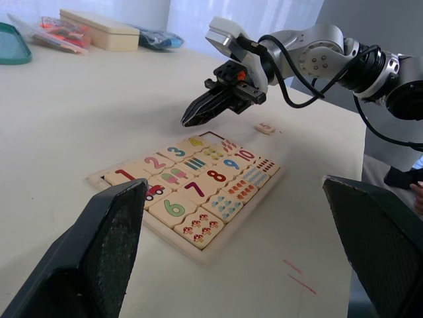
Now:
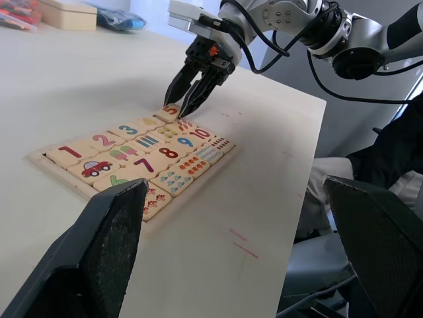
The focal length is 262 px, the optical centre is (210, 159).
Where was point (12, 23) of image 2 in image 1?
[67, 47]
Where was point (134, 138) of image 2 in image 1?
[182, 160]
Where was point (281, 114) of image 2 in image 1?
[322, 133]
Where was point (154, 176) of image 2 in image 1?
[205, 201]
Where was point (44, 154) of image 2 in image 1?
[102, 177]
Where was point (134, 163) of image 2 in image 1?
[185, 187]
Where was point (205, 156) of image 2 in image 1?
[252, 179]
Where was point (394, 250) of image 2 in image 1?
on the gripper
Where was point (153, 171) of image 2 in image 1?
[203, 195]
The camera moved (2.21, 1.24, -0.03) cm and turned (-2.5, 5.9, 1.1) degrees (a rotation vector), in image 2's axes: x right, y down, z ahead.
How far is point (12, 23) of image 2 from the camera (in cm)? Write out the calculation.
In image 1: (67, 47)
Lens distortion: small
Corrected for the turn = (67, 47) rotated by (2.5, -5.9, -1.1) degrees = (24, 28)
Disparity in x = 24 - 12 = 12 px
Pixels from centre = 24 - 210 = -186 px
Depth = (focal length · move right - pixels from centre · move ahead) / disparity = (262 · 2.21 - (-186) · (-0.03)) / 12 = (579.02 - 5.58) / 12 = 573.44 / 12 = 47.8 cm
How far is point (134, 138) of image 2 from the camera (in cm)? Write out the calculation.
In image 1: (182, 160)
Lens distortion: small
Corrected for the turn = (182, 160) rotated by (2.5, -5.9, -1.1) degrees = (154, 149)
Disparity in x = 154 - 134 = 20 px
Pixels from centre = 154 - 210 = -56 px
Depth = (focal length · move right - pixels from centre · move ahead) / disparity = (262 · 2.21 - (-56) · (-0.03)) / 20 = (579.02 - 1.68) / 20 = 577.34 / 20 = 28.9 cm
